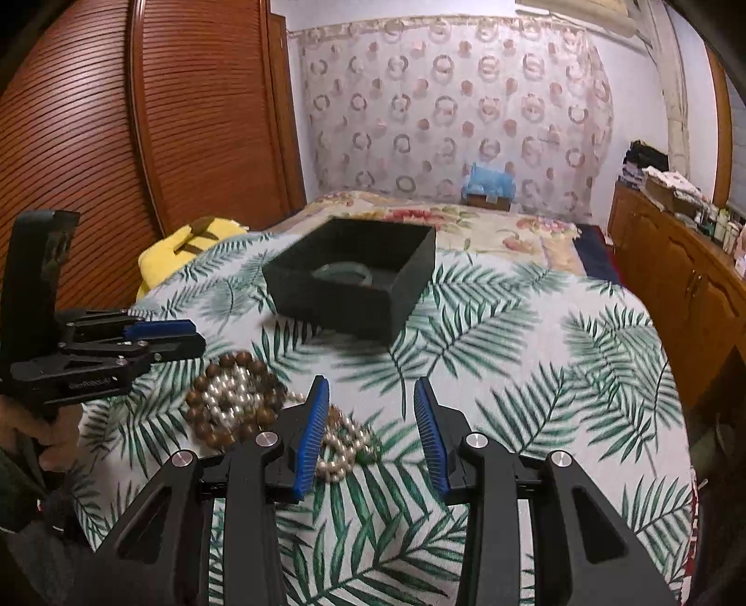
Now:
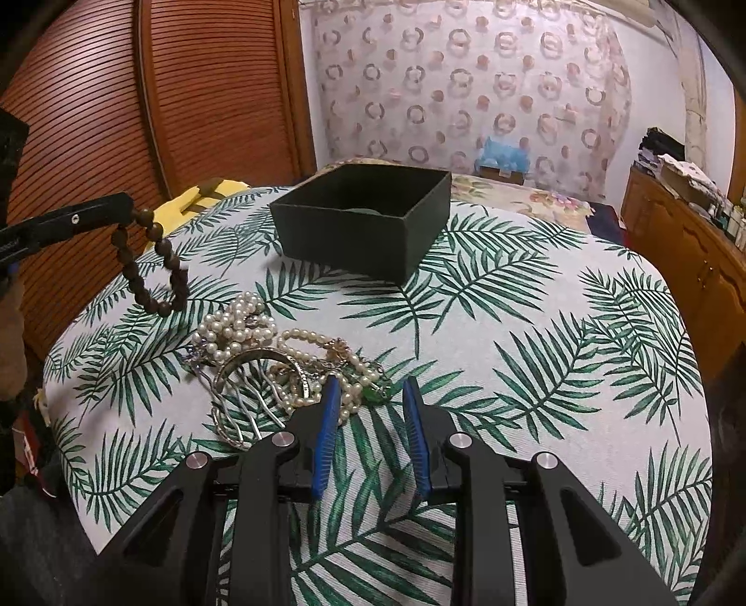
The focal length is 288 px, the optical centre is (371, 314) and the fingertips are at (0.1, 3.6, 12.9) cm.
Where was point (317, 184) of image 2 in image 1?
[307, 241]
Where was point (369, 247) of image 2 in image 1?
[357, 313]
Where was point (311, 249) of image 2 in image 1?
[303, 311]
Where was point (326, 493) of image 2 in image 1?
[328, 540]
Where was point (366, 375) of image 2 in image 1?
[358, 438]
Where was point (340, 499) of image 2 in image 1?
[340, 544]
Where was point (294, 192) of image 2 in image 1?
[285, 252]
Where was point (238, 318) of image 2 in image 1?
[240, 383]
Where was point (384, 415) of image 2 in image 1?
[375, 472]
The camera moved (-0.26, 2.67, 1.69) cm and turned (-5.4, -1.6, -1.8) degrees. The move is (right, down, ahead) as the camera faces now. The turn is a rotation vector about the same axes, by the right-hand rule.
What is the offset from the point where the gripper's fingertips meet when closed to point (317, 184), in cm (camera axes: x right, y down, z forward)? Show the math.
Same point in image 1: (307, 241)
Lens distortion: too large to triangulate
Depth by eye ≈ 27.3 cm
Right of the camera ≈ -5.6 cm
Down from the camera ≈ -13.4 cm
Offset = (right, down, depth) - fingertips = (-5.6, -13.4, 27.3) - (0.1, 3.6, 12.9) = (-5.7, -17.0, 14.4) cm
Between the fingers? no
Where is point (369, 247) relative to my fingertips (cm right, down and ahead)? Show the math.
Same point in image 1: (357, 313)
Lens distortion: small
With the camera's turn undone = (357, 313) rotated by (5.4, 1.6, 1.8) degrees = (365, 285)
Disparity in y = 285 - 247 = 38 px
Pixels from centre = 285 - 314 = -29 px
Depth = (focal length × move down - pixels from centre × move ahead) / disparity = (288 × 2.67 - (-29) × 1.69) / 38 = (768.96 - (-49.01)) / 38 = 817.97 / 38 = 21.5 cm
Right of the camera = (x - centre x) × depth / focal length = (369 - 371) × 21.5 / 288 = -0.1 cm
Down from the camera = (y - centre y) × depth / focal length = (247 - 314) × 21.5 / 288 = -5.0 cm
Offset = (right, down, depth) - fingertips = (-0.1, -5.0, 21.5) - (0.1, 3.6, 12.9) = (-0.2, -8.6, 8.6) cm
Between the fingers? no
